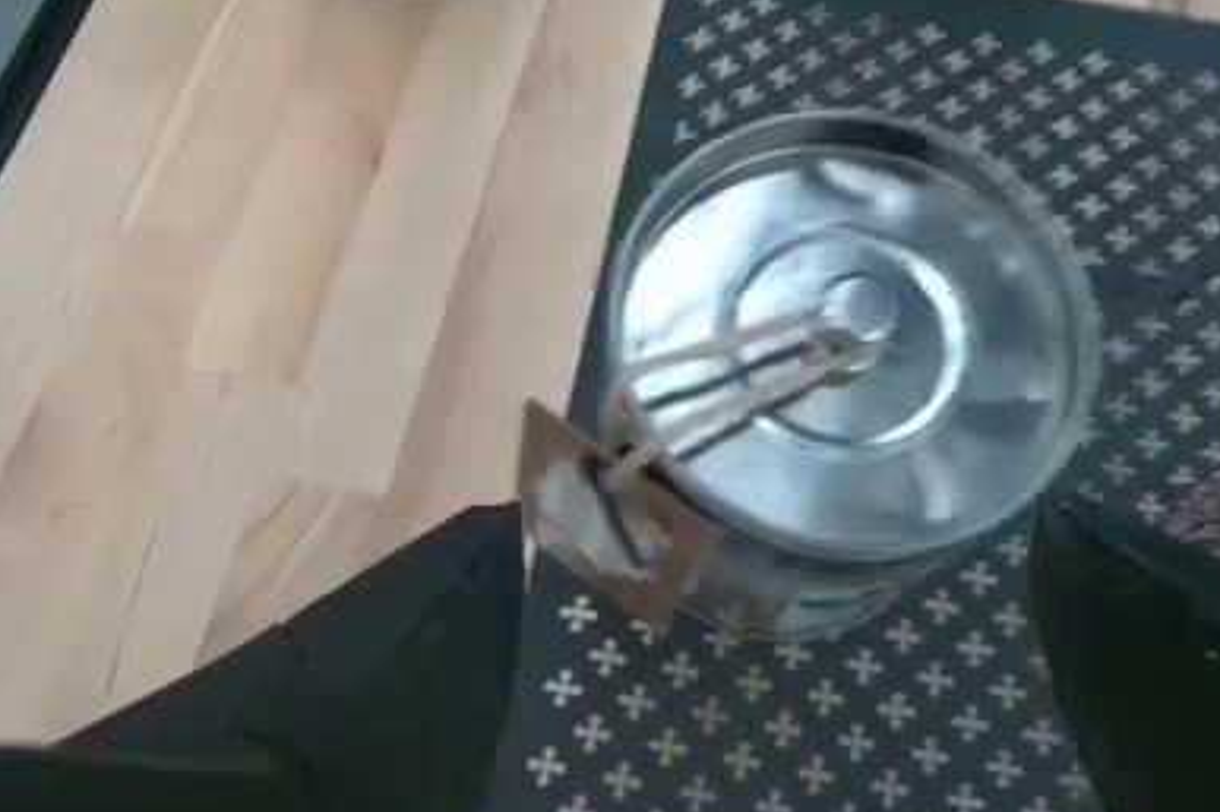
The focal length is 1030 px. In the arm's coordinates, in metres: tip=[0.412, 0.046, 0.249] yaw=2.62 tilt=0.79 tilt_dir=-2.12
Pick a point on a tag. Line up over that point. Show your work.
Tag: at (598, 519)
Where the gripper would land: (719, 684)
Offset right in the picture: about -0.022 m
Offset up in the picture: about 0.017 m
Picture right, in the arm's axes = (cos(yaw), sin(yaw)) = (cos(2.62), sin(2.62)) = (-0.867, 0.498)
Picture up, in the arm's axes = (-sin(yaw), cos(yaw)) = (-0.498, -0.867)
Move = offset right * picture right + offset up * picture up = -0.022 * (-0.867, 0.498) + 0.017 * (-0.498, -0.867) = (0.011, -0.026) m
Target = tip + move = (0.412, 0.046) + (0.011, -0.026) = (0.423, 0.020) m
Distance to move = sqrt(0.011^2 + (-0.026)^2) = 0.028 m
Already lined up (within 0.02 m)? 0.028 >= 0.02, so no
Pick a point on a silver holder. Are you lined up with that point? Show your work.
Silver holder: at (858, 387)
Where the gripper would land: (719, 684)
Offset right in the picture: about 0.017 m
Offset up in the picture: about 0.033 m
Picture right, in the arm's axes = (cos(yaw), sin(yaw)) = (cos(2.62), sin(2.62)) = (-0.867, 0.498)
Picture up, in the arm's axes = (-sin(yaw), cos(yaw)) = (-0.498, -0.867)
Move = offset right * picture right + offset up * picture up = 0.017 * (-0.867, 0.498) + 0.033 * (-0.498, -0.867) = (-0.031, -0.020) m
Target = tip + move = (0.412, 0.046) + (-0.031, -0.020) = (0.381, 0.026) m
Distance to move = sqrt((-0.031)^2 + (-0.020)^2) = 0.037 m
Lined up (within 0.02 m)? 0.037 >= 0.02, so no
